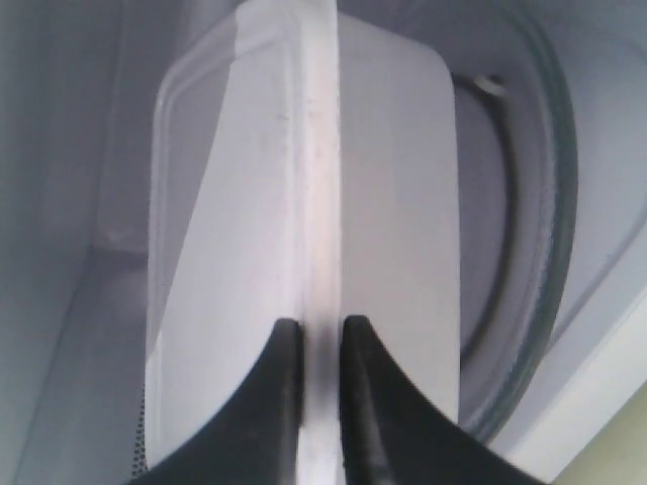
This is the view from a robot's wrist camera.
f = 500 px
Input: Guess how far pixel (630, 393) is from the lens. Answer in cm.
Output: 17.7 cm
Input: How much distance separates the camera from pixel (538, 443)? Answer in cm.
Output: 18.6 cm
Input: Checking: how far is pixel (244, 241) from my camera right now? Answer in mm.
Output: 167 mm
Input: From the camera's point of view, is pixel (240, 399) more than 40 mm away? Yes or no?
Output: yes
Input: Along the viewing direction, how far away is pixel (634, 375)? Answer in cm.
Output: 17.0 cm
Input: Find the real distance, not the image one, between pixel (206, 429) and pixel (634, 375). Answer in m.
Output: 0.157 m
